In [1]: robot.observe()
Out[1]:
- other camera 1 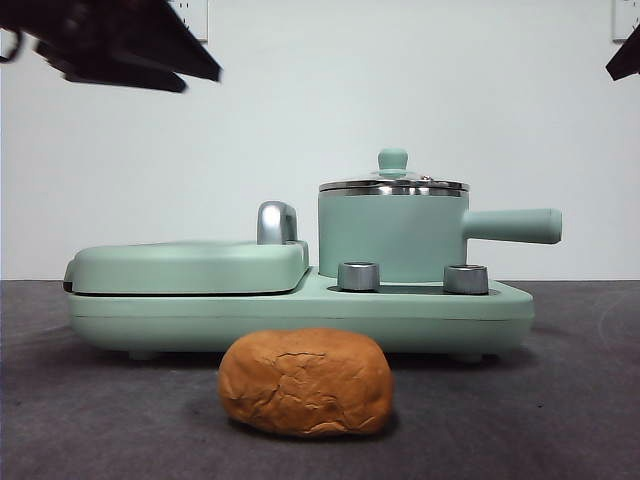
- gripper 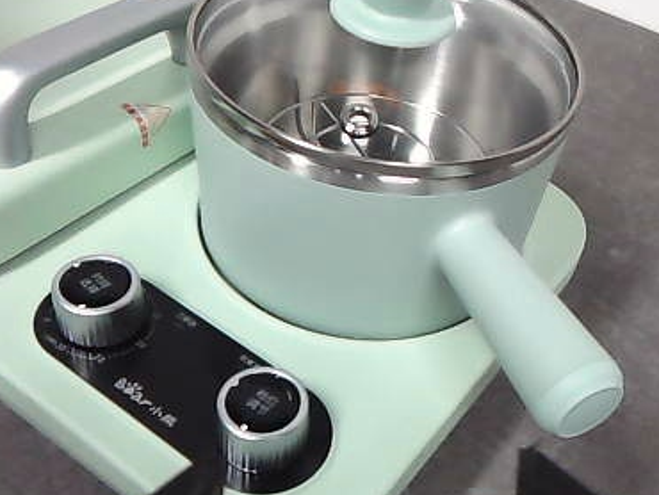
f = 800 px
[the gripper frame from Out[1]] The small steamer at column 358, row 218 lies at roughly 0.288m from the camera.
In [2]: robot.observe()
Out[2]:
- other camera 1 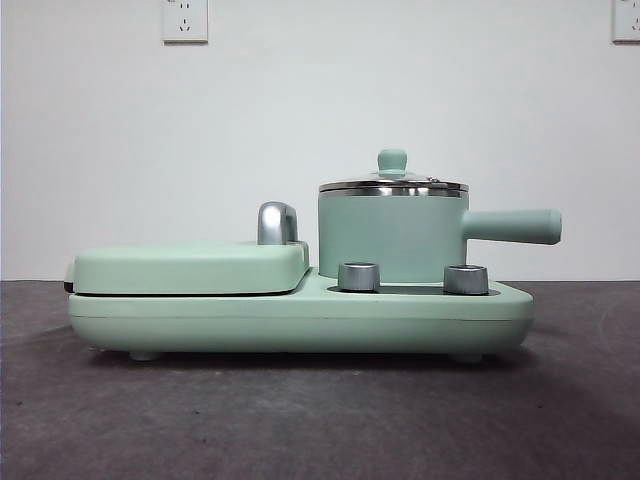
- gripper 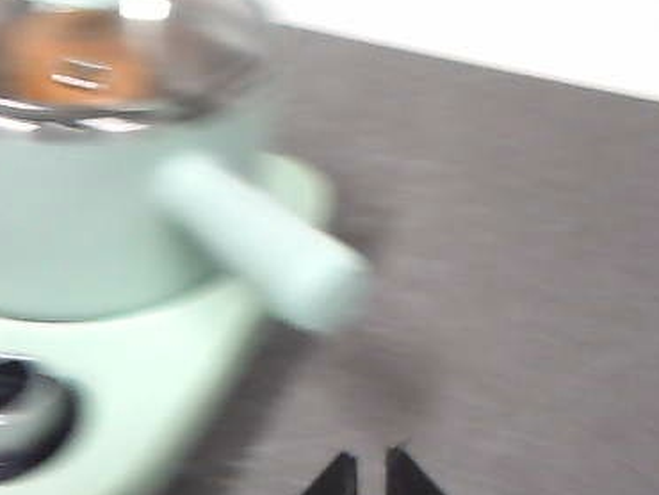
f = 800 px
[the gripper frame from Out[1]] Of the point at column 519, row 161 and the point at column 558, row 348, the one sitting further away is the point at column 519, row 161.
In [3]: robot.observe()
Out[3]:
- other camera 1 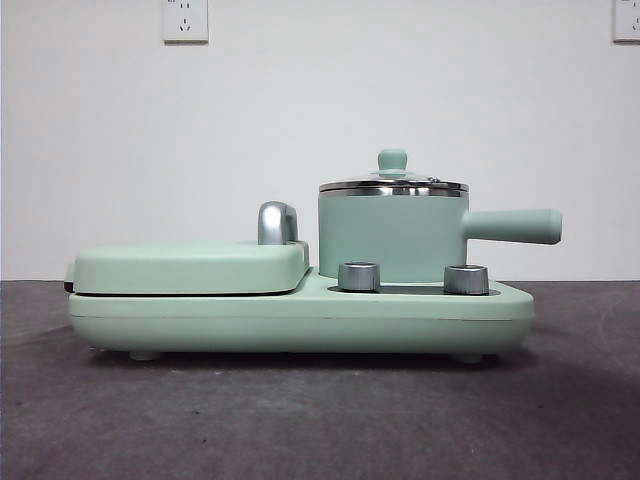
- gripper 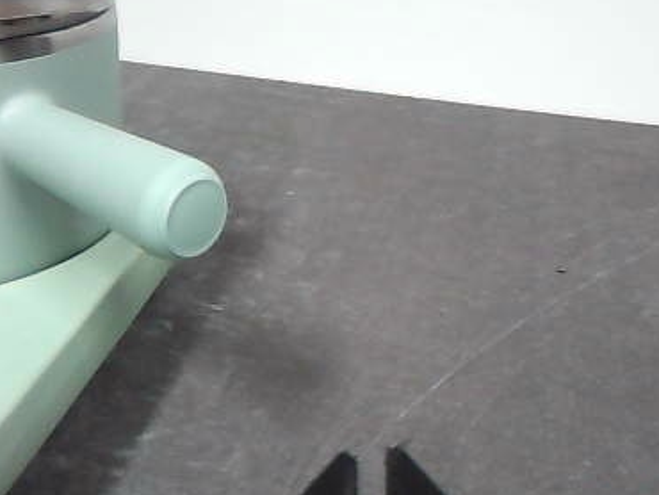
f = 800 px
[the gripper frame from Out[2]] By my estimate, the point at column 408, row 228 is 0.494m from the camera.
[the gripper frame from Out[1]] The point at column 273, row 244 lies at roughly 0.313m from the camera.
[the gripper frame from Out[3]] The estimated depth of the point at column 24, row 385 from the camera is 0.251m.
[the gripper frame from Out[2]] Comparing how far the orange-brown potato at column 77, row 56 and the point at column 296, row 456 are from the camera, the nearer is the orange-brown potato at column 77, row 56.
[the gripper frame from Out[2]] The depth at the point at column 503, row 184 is 0.548m.
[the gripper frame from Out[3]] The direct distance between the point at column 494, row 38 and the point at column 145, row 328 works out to 0.439m.
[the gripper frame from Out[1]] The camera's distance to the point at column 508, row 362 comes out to 0.263m.
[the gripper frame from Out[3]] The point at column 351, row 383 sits 0.348m from the camera.
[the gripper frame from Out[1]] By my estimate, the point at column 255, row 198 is 0.303m from the camera.
